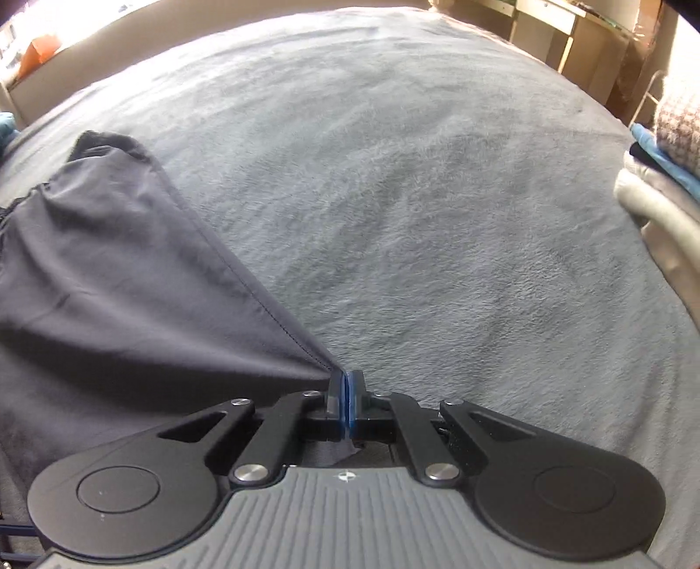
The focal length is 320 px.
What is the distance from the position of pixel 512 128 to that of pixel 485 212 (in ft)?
0.567

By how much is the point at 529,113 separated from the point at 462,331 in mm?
355

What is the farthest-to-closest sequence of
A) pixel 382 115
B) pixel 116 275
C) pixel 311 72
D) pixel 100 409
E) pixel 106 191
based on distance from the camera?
1. pixel 311 72
2. pixel 382 115
3. pixel 106 191
4. pixel 116 275
5. pixel 100 409

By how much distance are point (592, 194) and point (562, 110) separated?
21.7 cm

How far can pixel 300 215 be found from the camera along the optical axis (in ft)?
0.814

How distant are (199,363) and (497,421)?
0.141m

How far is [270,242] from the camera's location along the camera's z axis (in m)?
0.236

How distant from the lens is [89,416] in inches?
5.82

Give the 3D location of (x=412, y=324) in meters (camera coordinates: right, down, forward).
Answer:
(0.041, 0.015, 0.201)

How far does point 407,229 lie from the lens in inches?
9.40

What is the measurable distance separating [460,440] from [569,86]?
2.443ft

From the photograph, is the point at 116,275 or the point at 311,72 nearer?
the point at 116,275

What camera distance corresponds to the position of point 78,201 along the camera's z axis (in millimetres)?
246

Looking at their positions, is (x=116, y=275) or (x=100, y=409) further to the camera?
(x=116, y=275)

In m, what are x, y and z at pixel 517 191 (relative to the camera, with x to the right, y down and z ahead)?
(0.157, -0.101, 0.262)

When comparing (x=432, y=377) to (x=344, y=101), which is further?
(x=344, y=101)

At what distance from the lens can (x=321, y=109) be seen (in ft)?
1.075

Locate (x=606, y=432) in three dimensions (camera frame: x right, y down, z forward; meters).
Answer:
(0.179, 0.091, 0.161)

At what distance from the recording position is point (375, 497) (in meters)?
0.051

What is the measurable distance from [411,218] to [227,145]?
0.680ft

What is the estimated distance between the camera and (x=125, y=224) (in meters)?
0.239

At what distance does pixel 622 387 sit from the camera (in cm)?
17.6

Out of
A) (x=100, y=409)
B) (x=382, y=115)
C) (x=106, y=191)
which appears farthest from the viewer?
(x=382, y=115)
